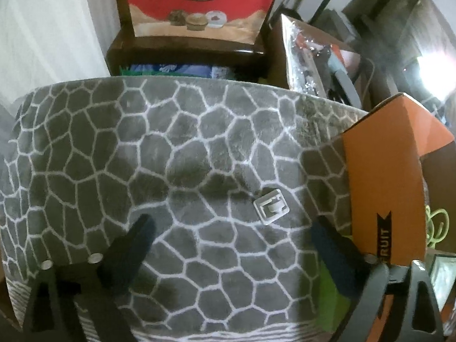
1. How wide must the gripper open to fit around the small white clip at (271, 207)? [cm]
3cm
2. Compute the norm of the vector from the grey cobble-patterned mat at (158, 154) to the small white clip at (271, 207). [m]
0.10m
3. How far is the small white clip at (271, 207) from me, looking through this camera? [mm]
161mm
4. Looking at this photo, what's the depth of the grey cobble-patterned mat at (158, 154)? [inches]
6in
